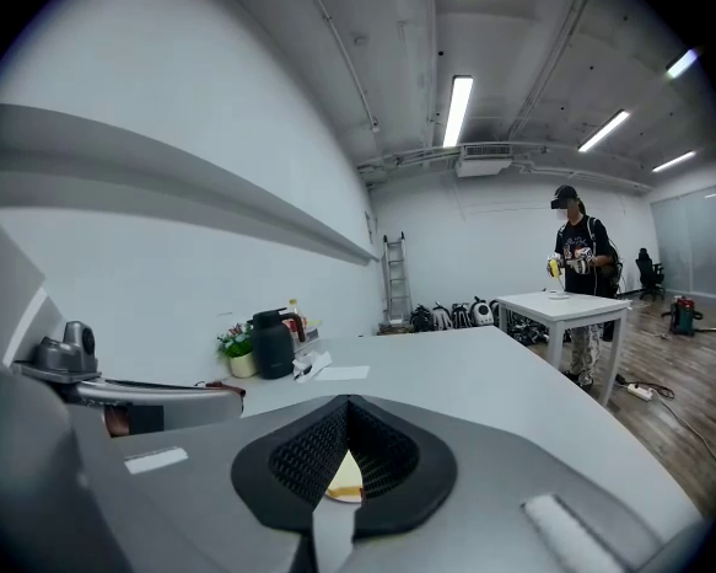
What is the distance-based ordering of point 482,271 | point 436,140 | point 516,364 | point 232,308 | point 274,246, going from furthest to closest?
point 482,271 → point 436,140 → point 274,246 → point 232,308 → point 516,364

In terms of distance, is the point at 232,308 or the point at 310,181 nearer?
the point at 232,308

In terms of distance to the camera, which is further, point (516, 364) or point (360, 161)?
point (360, 161)

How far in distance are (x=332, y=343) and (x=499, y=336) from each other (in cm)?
70.1

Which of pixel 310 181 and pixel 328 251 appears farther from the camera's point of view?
pixel 328 251

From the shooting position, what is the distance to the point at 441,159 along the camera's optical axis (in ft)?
9.13

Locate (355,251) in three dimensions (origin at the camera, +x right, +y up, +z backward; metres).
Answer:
(-0.029, 0.430, -2.261)

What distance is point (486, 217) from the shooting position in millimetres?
2996

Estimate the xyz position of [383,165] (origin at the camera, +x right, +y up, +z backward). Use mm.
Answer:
(441, 2033, -2841)

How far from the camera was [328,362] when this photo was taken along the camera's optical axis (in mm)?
591

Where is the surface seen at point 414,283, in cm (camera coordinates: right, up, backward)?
(104.0, 6.2, -335.6)

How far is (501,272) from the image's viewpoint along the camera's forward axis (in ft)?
9.53

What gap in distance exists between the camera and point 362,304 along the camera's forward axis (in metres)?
2.33

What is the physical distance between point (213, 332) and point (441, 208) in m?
3.78

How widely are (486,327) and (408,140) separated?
309.9 cm

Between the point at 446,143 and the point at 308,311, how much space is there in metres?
2.77

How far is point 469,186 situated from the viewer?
3.09 metres

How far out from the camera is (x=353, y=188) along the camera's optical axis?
7.496 ft

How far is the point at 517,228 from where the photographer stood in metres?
2.81

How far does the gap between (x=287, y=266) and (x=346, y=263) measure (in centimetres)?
103.1

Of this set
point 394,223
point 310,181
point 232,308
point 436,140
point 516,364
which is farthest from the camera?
point 394,223

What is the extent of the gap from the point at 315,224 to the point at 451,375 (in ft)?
3.77

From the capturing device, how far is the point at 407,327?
94.40 inches
